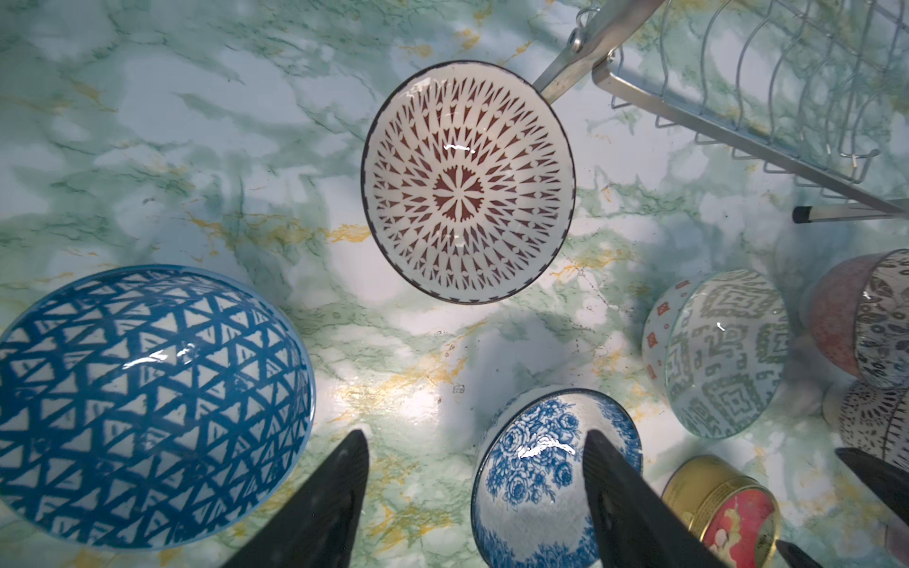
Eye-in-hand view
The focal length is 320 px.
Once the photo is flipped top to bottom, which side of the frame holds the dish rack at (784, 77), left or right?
right
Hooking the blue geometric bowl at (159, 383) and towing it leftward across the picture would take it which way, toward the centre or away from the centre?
away from the centre
